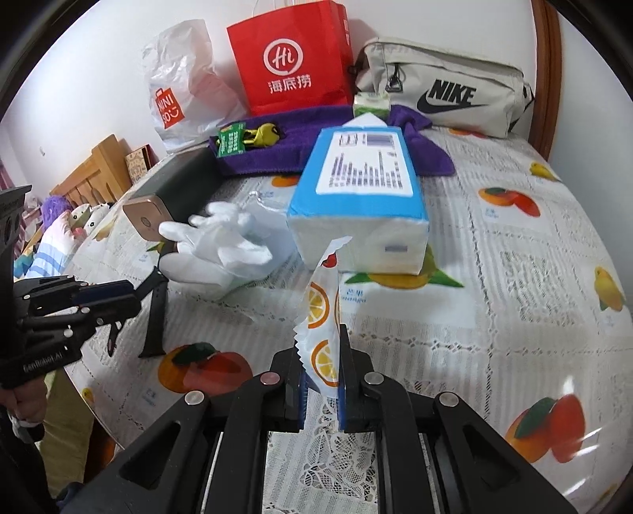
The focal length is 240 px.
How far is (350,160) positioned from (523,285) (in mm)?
175

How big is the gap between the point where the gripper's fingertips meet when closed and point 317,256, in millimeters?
62

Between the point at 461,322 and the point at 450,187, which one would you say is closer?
the point at 461,322

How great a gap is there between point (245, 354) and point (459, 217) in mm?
219

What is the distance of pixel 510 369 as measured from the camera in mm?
112

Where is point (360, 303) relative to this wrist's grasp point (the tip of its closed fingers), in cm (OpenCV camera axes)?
(2.5, -1.3, 3.4)

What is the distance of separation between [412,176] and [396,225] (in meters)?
0.049

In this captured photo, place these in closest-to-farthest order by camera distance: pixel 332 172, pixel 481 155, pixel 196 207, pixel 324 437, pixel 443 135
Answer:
pixel 324 437 < pixel 332 172 < pixel 196 207 < pixel 481 155 < pixel 443 135

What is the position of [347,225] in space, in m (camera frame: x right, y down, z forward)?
(0.015, -0.026, 0.145)

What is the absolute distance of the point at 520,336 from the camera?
0.404 ft

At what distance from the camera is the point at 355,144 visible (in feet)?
0.642

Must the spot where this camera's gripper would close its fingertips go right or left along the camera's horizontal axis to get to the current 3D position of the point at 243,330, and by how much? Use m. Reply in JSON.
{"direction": "left", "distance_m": 0.057}

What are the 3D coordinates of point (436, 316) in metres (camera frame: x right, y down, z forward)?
(0.076, 0.031, 0.147)

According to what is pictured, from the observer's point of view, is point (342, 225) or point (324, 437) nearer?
point (324, 437)

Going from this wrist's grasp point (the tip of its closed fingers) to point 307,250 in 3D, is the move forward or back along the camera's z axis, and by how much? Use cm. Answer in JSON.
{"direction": "forward", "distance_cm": 3.9}

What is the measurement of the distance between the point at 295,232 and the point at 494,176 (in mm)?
278

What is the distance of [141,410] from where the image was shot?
12.4cm

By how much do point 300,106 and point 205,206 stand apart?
31.6 centimetres

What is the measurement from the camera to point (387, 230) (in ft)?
0.466

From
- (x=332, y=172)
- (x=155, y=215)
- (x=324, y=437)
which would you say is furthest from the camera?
(x=155, y=215)

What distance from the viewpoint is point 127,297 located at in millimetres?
138

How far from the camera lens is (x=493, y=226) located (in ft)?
0.626

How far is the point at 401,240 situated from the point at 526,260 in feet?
0.438

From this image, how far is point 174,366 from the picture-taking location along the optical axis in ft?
0.490

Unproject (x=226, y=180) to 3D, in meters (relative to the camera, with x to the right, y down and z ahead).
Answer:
(-0.138, -0.128, 0.317)

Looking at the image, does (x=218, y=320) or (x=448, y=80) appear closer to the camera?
(x=218, y=320)

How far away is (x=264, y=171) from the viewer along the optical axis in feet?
0.953
